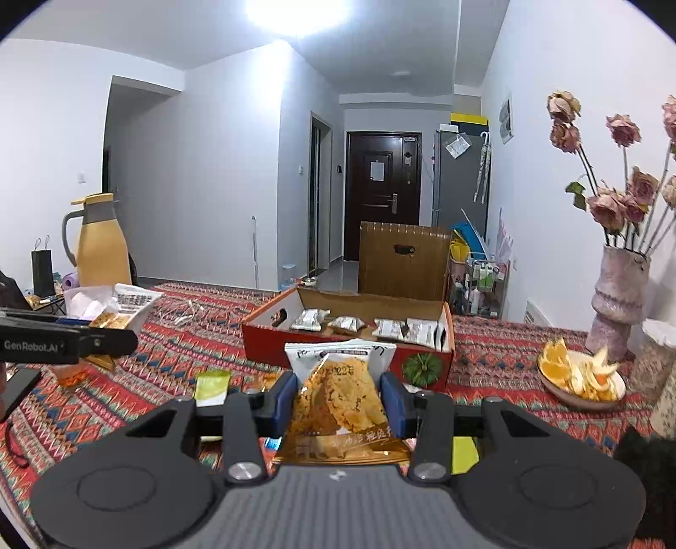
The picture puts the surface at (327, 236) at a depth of 14.5 feet.
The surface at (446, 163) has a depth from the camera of 8.9 feet.
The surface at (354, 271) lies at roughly 14.3 feet from the camera.
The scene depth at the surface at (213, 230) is 10.2 feet.
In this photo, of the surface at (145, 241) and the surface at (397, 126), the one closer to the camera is the surface at (145, 241).
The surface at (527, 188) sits 4.9 feet from the camera.
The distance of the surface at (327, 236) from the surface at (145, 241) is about 8.3 feet.
